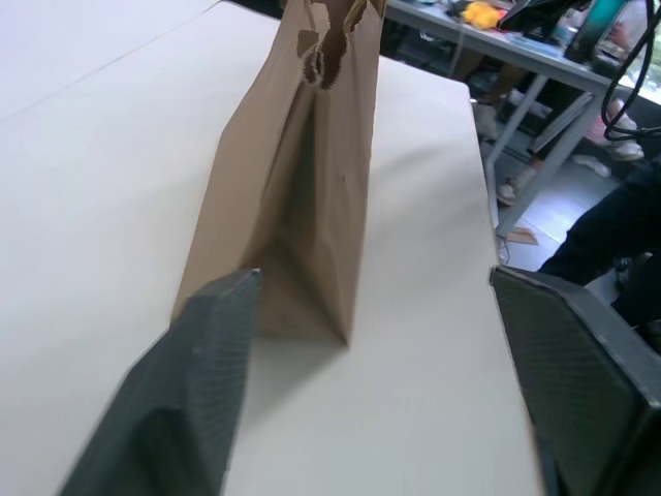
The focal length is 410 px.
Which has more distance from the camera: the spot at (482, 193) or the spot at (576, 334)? spot at (482, 193)
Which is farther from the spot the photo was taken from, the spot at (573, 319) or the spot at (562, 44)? spot at (562, 44)
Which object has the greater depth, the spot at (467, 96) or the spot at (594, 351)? spot at (467, 96)
